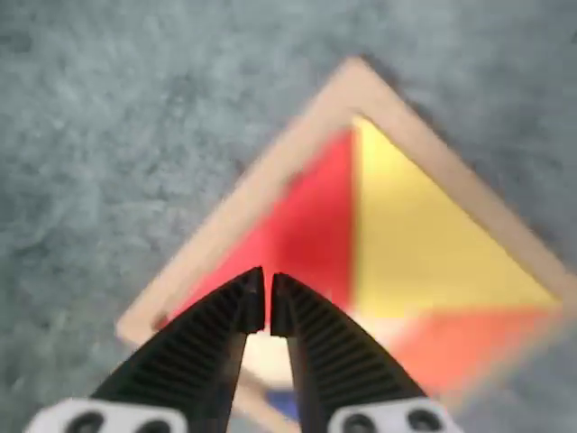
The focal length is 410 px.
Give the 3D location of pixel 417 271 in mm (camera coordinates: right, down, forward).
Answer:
(42, 19, 141)

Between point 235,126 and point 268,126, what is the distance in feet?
0.034

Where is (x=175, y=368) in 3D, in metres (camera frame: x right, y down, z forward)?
(-0.026, 0.032, 0.086)

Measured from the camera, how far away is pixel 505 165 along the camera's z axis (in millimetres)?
134

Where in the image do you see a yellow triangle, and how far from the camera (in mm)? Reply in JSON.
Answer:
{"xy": [424, 244], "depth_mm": 137}

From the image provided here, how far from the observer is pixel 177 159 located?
5.22 inches

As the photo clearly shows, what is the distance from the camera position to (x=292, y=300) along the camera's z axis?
11.5 centimetres

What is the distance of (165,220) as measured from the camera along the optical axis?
0.459 ft

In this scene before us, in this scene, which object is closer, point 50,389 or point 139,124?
point 139,124

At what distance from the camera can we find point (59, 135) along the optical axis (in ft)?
0.423

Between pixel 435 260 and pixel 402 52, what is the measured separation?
68mm

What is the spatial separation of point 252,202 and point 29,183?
0.074 metres

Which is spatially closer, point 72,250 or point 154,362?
point 154,362

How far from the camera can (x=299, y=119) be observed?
12.1cm

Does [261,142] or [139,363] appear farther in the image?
[261,142]

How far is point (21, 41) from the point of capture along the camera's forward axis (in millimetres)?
119

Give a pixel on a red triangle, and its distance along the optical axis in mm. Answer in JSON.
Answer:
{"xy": [306, 244], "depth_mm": 137}

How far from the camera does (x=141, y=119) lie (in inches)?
5.05

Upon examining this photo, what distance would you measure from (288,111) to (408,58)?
39 mm

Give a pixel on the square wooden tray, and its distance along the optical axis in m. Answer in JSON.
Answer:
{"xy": [271, 189], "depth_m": 0.129}
